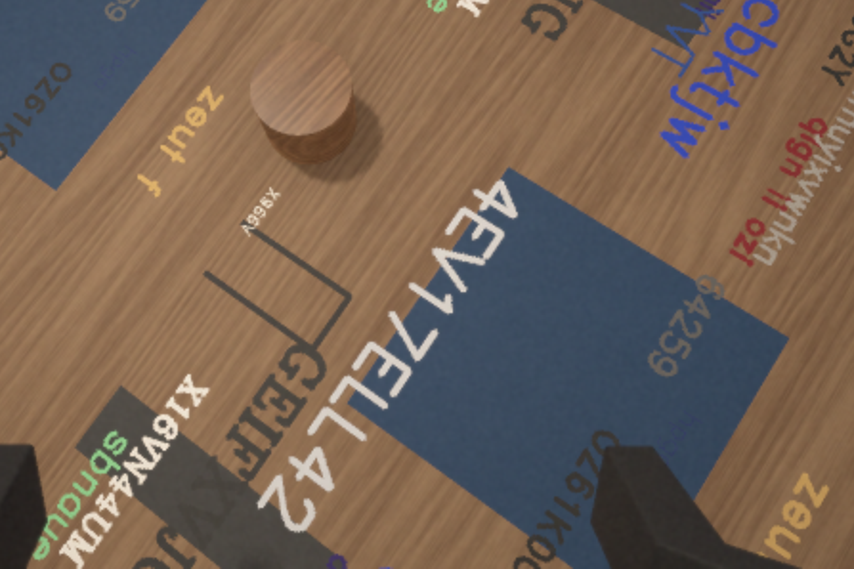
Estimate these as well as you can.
Q1. The cylinder — how much sideways and how much up or down to line up, in cm? Round it.
A1. 0 cm to the left; 4 cm up

Q2. The gripper must shift which way to line up with the spot at [365, 98], left or right?
A2. Right

Q3. what sideways move puts the gripper in line with the spot at [835, 241], in cm? Round it.
A3. 16 cm to the right

Q4. In the approach direction, what's the distance between the fingertips and the spot at [507, 50], in cm? Round it.
A4. ~15 cm

Q5. For alignment with the spot at [507, 50], how should the TCP move across and up or down in its own frame, in cm? Round it.
A5. 6 cm to the right; 5 cm up

